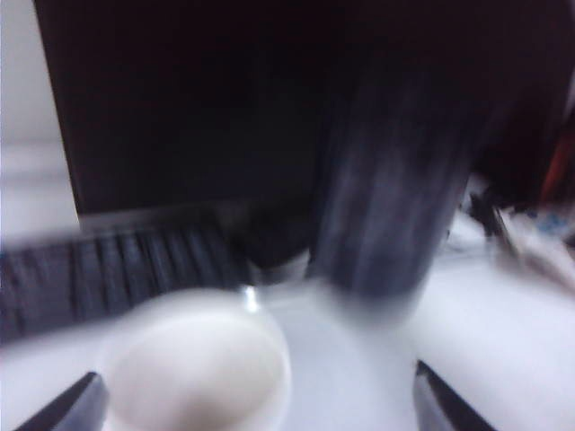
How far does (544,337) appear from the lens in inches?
15.72

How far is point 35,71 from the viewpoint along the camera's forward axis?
372mm

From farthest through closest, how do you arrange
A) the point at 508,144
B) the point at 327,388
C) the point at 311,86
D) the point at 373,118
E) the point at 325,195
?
the point at 311,86
the point at 327,388
the point at 508,144
the point at 325,195
the point at 373,118

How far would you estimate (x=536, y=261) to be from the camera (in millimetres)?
499

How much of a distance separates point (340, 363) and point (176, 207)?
202 mm

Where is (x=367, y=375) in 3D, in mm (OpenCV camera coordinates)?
(60, 133, 342)

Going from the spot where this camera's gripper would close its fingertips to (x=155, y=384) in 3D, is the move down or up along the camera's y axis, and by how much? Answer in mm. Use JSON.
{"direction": "down", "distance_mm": 46}

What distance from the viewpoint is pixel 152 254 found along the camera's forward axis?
410mm

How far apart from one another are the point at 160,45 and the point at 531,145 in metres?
0.257

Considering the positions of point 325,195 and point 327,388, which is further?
point 327,388

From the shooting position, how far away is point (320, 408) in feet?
1.027

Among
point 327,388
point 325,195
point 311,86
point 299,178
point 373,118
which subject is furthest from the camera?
point 299,178

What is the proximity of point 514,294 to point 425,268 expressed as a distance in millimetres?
297

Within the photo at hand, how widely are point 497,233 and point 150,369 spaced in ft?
1.657

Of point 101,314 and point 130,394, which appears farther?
point 101,314

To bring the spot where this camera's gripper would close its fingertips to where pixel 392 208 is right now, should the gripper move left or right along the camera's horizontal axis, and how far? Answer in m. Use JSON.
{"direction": "right", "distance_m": 0.052}

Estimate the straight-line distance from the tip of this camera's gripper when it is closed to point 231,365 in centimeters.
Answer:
10.8

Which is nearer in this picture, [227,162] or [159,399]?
[159,399]

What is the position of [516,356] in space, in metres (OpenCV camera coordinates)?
(0.202, 0.128, 0.375)

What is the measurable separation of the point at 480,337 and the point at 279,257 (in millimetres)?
211

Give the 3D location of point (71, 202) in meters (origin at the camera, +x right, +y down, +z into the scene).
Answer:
(-0.234, -0.015, 0.429)

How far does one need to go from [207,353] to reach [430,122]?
0.148 metres

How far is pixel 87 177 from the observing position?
1.095ft

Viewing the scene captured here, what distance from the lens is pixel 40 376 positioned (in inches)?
12.36

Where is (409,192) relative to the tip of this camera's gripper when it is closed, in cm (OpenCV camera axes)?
(5.9, -4.8, 8.1)

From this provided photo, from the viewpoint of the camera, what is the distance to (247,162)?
0.378 meters

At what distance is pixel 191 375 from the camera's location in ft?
0.674
